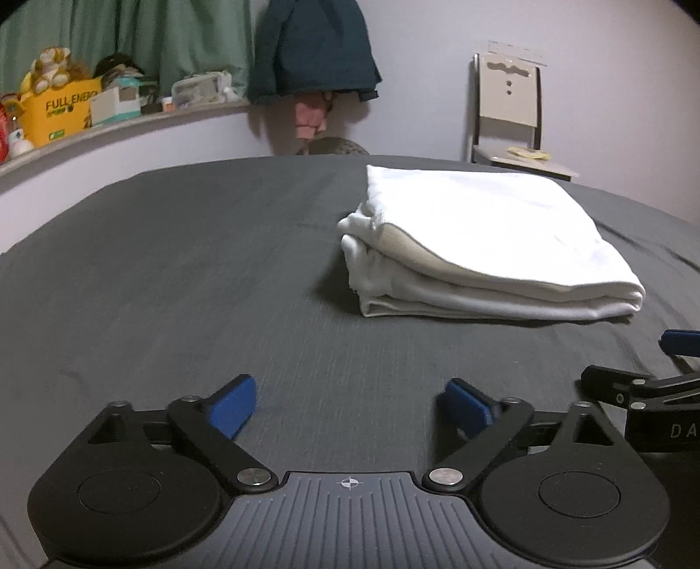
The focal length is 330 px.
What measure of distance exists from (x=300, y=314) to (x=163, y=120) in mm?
904

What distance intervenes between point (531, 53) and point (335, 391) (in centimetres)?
187.1

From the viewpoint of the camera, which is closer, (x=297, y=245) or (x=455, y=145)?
(x=297, y=245)

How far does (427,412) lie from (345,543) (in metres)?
0.126

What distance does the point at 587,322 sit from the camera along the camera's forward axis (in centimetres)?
21.7

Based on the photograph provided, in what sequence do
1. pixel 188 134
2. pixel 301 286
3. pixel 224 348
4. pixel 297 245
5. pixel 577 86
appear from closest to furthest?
1. pixel 224 348
2. pixel 301 286
3. pixel 297 245
4. pixel 188 134
5. pixel 577 86

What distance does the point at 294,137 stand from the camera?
1.479 metres

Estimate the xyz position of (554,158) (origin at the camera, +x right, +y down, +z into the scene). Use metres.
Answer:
(1.112, -0.781, 1.392)

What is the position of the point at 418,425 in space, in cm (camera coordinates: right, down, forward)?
(3.6, 6.1, 15.7)

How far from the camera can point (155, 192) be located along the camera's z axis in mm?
515

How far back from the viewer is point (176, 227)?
0.368 m

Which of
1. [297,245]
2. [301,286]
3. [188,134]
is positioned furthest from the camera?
[188,134]

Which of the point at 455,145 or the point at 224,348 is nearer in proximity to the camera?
the point at 224,348

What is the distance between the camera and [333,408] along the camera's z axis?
0.168 m

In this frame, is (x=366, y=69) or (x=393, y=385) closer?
(x=393, y=385)

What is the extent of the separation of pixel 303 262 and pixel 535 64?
5.802 feet

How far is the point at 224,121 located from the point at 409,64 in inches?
37.09

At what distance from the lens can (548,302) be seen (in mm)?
205

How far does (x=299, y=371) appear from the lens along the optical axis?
0.188m

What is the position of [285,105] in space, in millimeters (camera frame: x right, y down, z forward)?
(-291, -931, 1331)

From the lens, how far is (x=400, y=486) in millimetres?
60

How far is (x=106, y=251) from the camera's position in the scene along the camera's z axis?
0.325 meters

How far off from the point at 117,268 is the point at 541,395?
0.392 metres
